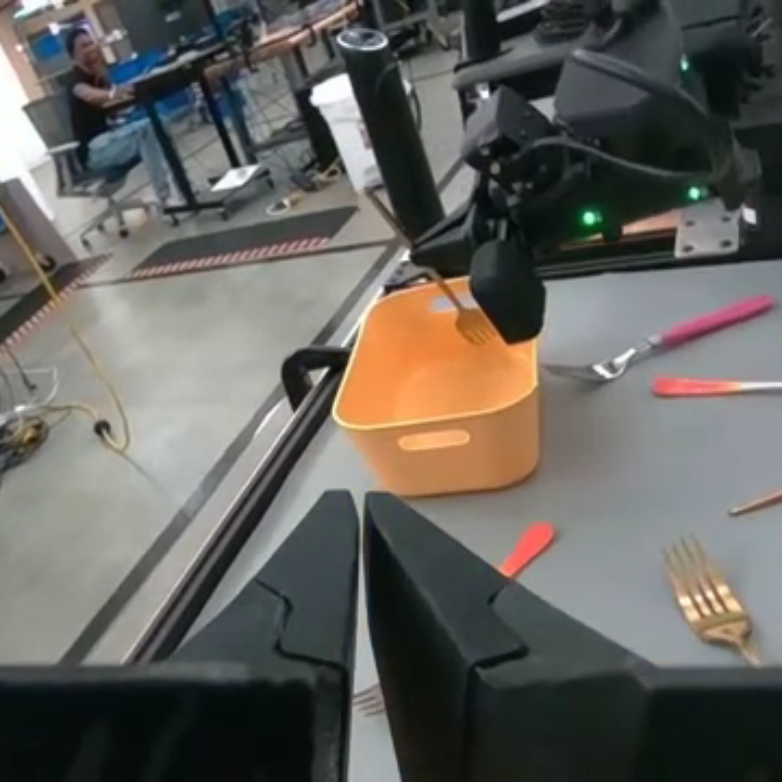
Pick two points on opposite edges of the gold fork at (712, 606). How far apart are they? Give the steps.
True span ≈ 2.9 cm
Edge pixels: (688, 623), (733, 593)
Span in pixels = sqrt((733 - 688)^2 + (623 - 593)^2) = 54 px
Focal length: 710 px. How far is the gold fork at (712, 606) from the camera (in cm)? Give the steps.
Depth = focal length * true span / span in pixels = 710 * 2.9 / 54 = 38.1 cm
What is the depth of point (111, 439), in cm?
267.4
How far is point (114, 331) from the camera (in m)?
3.662
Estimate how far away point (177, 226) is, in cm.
492.5
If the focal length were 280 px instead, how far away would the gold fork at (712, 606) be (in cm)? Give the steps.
Depth = focal length * true span / span in pixels = 280 * 2.9 / 54 = 15.0 cm
